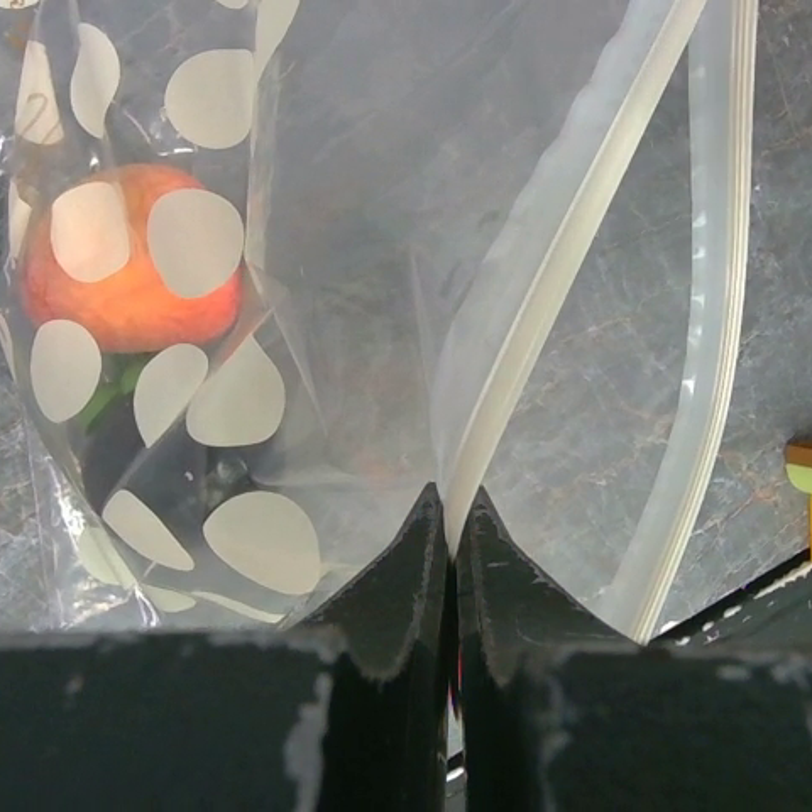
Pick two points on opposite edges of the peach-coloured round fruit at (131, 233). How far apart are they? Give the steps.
Real size ≈ 6.8 cm
Opposite edges: (131, 164), (131, 352)
Size in pixels = 352 − 164 = 188 px
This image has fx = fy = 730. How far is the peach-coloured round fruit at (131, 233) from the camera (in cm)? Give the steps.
Depth = focal length × real size / size in pixels = 730 × 6.8 / 188 = 26.4 cm
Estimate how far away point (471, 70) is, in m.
0.310
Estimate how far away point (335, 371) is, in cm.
30.0
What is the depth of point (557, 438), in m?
0.338
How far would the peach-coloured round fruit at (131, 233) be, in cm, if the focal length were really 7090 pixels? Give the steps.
Depth = focal length × real size / size in pixels = 7090 × 6.8 / 188 = 256.4 cm
